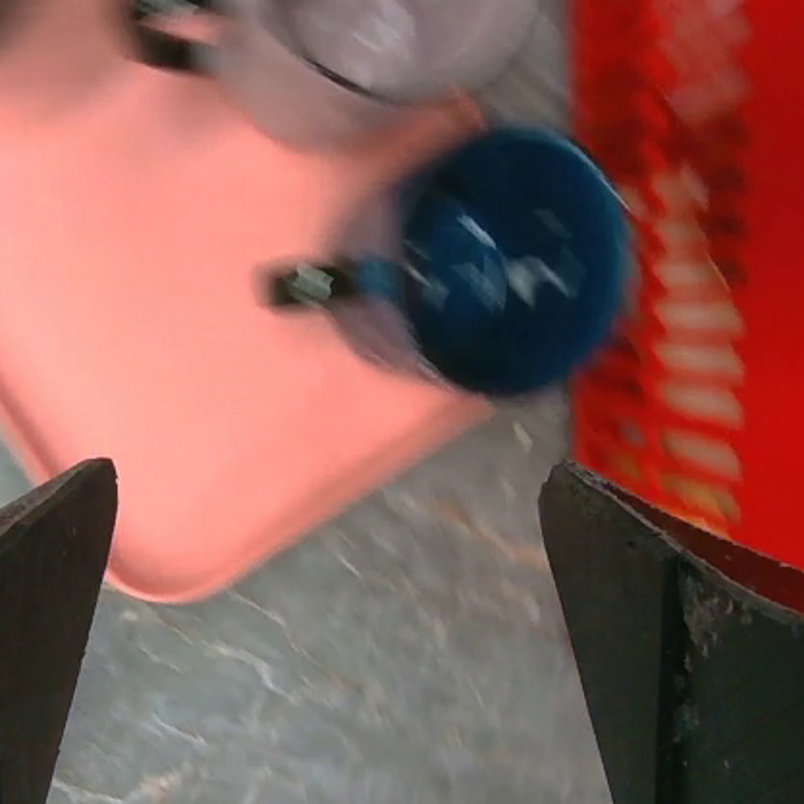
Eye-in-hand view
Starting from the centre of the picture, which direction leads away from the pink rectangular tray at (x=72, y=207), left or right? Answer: Right
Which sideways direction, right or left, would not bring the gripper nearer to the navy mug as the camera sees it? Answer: Left
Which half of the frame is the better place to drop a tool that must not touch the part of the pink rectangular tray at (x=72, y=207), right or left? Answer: Right
